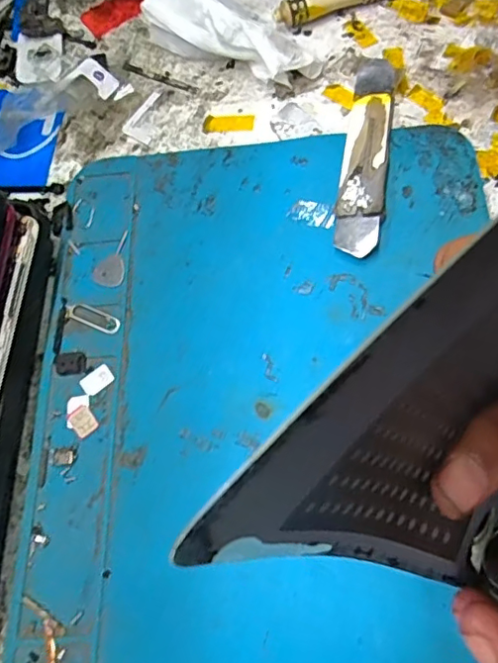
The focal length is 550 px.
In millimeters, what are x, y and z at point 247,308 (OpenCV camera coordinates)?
(0, -11, 245)

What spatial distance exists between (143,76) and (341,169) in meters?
0.127

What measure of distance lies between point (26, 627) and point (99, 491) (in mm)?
49

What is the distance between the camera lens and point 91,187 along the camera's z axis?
27.9 centimetres

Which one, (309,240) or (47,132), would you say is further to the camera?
(47,132)

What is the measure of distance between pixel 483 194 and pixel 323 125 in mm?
88

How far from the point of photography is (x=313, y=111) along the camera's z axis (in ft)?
0.890

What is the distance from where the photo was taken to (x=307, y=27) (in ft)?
0.939

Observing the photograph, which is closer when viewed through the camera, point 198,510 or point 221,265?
point 198,510

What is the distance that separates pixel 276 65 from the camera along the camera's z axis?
25.5cm

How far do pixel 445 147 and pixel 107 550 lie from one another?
22.3cm

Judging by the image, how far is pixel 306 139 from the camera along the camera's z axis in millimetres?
264

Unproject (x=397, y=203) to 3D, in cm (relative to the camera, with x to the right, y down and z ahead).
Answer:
(6.9, -6.0, 24.3)

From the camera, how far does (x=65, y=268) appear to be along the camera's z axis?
0.267 metres

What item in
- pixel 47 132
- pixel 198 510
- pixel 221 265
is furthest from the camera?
pixel 47 132

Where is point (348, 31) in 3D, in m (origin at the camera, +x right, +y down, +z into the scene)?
(0.055, -0.166, 0.282)

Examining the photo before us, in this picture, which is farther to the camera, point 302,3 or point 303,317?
point 302,3

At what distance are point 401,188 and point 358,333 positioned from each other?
0.074 meters

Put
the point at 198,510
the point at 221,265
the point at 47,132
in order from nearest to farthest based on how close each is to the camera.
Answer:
the point at 198,510 → the point at 221,265 → the point at 47,132

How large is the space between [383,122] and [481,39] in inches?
3.05

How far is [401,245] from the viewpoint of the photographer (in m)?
0.238

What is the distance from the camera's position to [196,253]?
258 mm

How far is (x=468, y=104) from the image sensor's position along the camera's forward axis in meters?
0.251
